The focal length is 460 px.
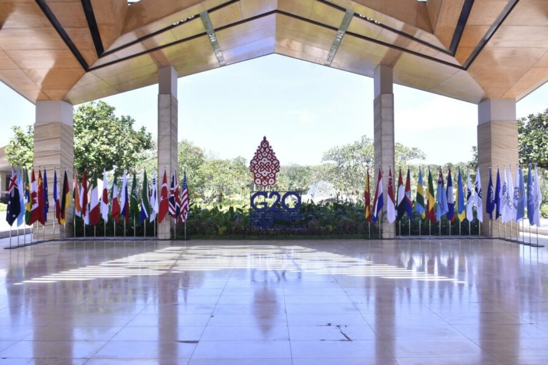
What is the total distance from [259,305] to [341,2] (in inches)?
323

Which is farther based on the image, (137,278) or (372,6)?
(372,6)

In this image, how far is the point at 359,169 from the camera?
27688mm

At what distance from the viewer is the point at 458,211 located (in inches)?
549

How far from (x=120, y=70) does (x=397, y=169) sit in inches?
728

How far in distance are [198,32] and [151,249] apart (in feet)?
19.8

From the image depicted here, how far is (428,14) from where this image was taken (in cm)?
1133

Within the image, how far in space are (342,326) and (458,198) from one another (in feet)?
34.6

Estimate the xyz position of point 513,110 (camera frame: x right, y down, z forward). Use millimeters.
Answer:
(7534, -2269, 14383)

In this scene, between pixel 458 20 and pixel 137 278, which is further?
pixel 458 20

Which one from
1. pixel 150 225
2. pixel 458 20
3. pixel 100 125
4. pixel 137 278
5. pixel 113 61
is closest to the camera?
pixel 137 278

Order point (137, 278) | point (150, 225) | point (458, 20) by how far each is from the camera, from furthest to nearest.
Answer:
1. point (150, 225)
2. point (458, 20)
3. point (137, 278)

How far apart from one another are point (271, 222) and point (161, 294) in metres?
8.63

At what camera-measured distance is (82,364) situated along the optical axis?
3699 millimetres

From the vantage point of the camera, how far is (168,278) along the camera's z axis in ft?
24.5

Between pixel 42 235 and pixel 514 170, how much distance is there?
1473cm

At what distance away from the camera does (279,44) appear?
15383 millimetres

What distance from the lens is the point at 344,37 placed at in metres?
13.3

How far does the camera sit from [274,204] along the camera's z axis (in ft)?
47.9

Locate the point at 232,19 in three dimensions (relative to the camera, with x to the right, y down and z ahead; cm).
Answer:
(-113, -441, 1238)

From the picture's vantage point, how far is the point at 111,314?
5.23m

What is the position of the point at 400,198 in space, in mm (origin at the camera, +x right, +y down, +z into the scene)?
(3844, 472, 13914)

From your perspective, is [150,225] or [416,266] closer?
[416,266]
